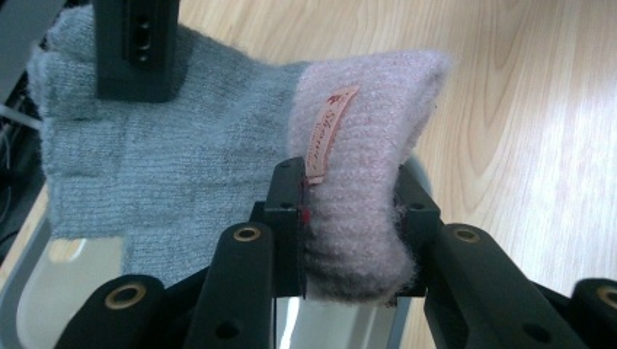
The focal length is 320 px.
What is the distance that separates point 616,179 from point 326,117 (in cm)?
21.0

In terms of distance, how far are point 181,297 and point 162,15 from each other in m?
0.07

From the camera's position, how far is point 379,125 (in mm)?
92

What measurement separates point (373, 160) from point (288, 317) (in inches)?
7.22

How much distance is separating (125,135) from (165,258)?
0.06 metres

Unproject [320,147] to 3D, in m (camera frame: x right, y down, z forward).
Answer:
(0.004, -0.008, 0.098)

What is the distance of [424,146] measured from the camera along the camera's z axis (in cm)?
24.5

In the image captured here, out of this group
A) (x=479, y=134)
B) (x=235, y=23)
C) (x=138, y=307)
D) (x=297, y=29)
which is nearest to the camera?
(x=138, y=307)

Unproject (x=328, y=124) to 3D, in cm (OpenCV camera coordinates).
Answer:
(0.6, -1.6, 10.0)

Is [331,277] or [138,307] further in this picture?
[331,277]

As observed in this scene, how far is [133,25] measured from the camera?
9.2 centimetres

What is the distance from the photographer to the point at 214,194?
4.60 inches

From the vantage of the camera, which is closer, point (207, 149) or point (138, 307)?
point (138, 307)

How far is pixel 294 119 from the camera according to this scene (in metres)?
0.12

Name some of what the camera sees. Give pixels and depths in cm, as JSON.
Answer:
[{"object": "pink cuff", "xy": [364, 173], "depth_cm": 8.7}]

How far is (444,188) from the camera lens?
0.751 ft

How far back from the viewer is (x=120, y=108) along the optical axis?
0.446 feet

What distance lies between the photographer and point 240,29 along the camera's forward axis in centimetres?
36.2
